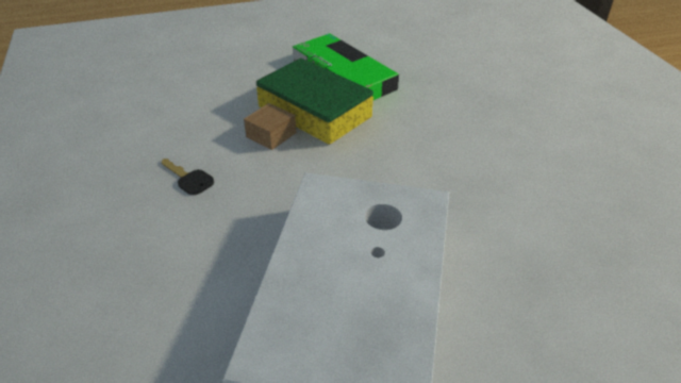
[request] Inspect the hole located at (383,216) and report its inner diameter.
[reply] approximately 1.1 in
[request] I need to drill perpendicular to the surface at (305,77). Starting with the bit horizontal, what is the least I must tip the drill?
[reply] approximately 90 deg
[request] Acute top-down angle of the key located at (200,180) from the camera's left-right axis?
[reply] approximately 41 deg
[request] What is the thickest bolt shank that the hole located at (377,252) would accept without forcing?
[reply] approximately 0.4 in
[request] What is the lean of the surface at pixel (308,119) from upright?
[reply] approximately 1 deg
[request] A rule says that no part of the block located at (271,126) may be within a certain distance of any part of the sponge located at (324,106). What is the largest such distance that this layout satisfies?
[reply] approximately 0.2 in
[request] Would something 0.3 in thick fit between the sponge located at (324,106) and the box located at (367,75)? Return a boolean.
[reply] false
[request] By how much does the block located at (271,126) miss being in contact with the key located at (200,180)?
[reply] approximately 2.4 in
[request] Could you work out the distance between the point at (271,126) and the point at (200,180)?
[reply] approximately 3.2 in
